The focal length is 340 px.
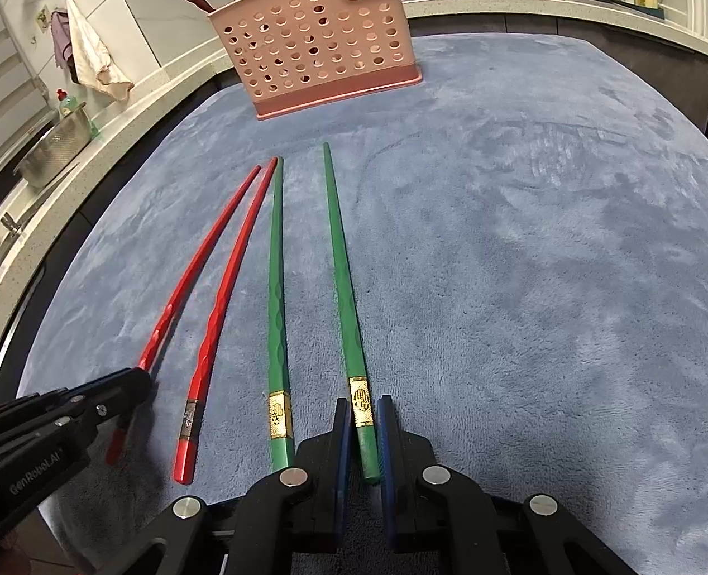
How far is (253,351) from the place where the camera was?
0.513ft

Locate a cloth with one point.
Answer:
[89, 48]

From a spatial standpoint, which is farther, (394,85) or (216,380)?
(394,85)

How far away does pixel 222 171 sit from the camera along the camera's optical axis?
0.963 ft

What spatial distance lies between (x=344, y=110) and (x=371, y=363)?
0.257 m

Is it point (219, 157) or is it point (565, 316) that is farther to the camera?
point (219, 157)

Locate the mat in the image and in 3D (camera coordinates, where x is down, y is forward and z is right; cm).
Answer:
[559,312], at (0.8, 12.3, 8.3)

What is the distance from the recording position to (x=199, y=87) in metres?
0.641

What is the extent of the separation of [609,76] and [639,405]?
0.378 metres

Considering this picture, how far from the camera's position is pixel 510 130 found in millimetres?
212

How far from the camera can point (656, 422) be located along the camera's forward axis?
0.271ft

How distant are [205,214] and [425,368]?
211 millimetres

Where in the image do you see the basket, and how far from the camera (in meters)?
(320, 44), 0.275 meters

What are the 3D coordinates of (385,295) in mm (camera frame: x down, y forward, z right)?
(4, 154, 14)

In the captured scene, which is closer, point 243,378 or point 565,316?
point 565,316

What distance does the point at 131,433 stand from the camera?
0.149 meters

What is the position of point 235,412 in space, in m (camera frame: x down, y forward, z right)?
(0.054, 0.139, -0.052)

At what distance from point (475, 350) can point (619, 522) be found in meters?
0.087

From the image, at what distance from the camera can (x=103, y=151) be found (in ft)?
1.384

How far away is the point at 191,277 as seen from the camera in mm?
204
